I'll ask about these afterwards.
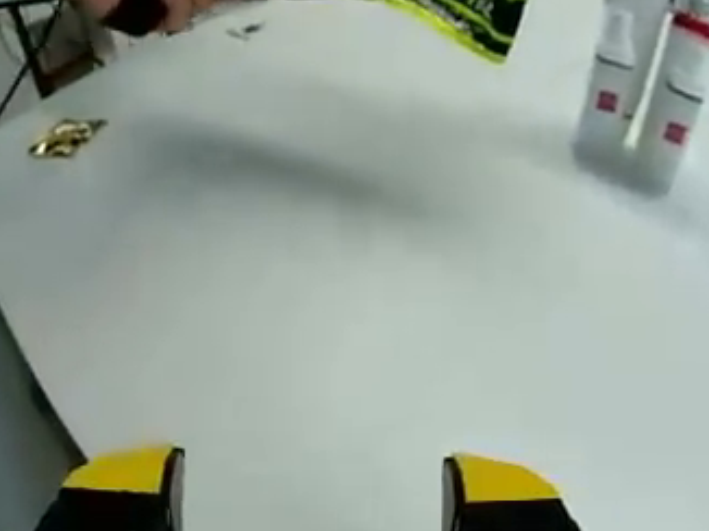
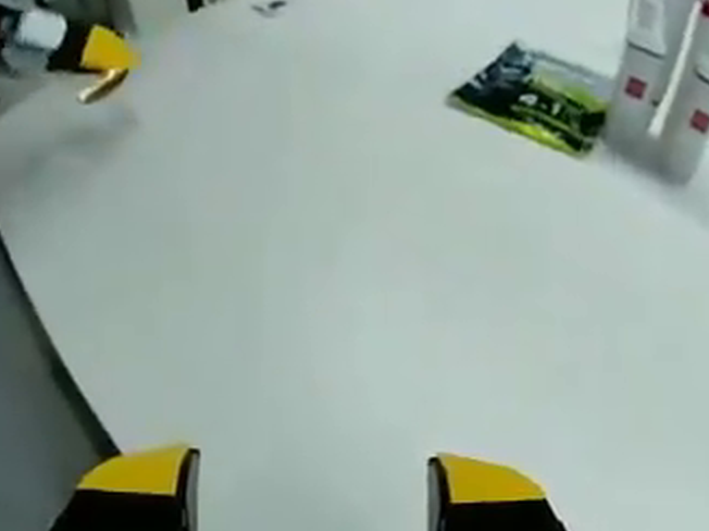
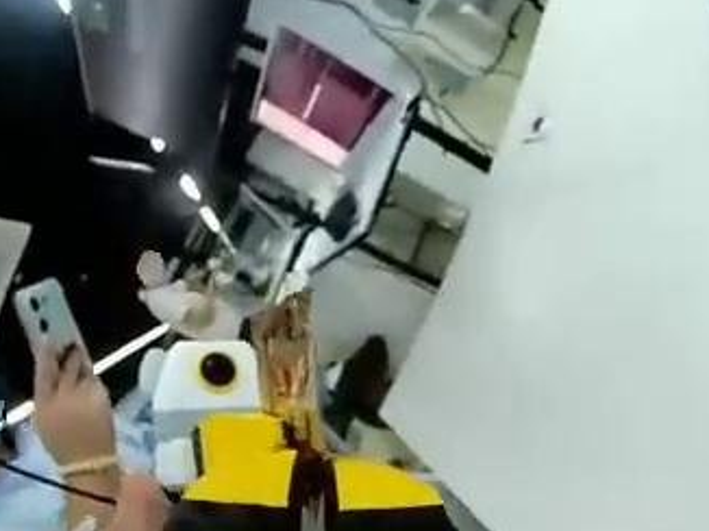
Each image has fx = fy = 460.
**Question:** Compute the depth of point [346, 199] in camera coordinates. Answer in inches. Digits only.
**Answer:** 27.8

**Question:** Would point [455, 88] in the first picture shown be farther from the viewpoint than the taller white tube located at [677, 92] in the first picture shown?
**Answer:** yes

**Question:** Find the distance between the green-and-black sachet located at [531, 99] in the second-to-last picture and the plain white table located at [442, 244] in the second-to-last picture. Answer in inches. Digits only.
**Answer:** 6.9

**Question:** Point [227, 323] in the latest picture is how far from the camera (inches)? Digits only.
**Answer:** 89.6

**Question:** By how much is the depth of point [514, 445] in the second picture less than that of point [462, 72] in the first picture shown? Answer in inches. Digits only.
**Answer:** 9.5

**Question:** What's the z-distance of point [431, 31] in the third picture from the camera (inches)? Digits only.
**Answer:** 126.8

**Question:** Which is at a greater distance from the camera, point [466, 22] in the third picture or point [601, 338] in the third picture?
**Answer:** point [466, 22] in the third picture

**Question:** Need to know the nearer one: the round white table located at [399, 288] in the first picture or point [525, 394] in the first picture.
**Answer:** point [525, 394] in the first picture

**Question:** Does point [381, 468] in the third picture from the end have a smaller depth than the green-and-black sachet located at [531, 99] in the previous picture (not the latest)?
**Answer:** yes

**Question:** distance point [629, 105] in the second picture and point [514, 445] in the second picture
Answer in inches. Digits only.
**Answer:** 9.6

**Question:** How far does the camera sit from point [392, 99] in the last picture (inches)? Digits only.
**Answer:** 27.3

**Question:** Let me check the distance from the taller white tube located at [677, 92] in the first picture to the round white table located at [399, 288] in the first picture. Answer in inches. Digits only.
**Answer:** 9.0

